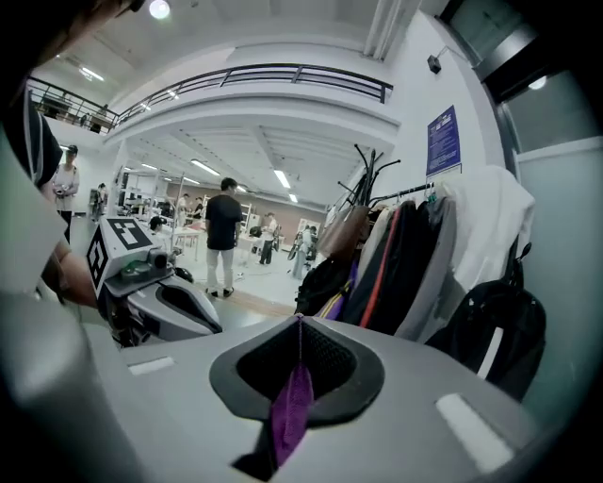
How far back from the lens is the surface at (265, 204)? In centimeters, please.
480.3 centimeters
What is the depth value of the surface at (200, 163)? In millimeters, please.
3383 millimeters
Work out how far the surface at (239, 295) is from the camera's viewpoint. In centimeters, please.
235.1 centimeters
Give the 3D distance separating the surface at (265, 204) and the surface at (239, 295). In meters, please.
3.382 meters
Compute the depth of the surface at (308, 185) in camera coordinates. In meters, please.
4.113 meters
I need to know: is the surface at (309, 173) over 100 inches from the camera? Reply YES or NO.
YES
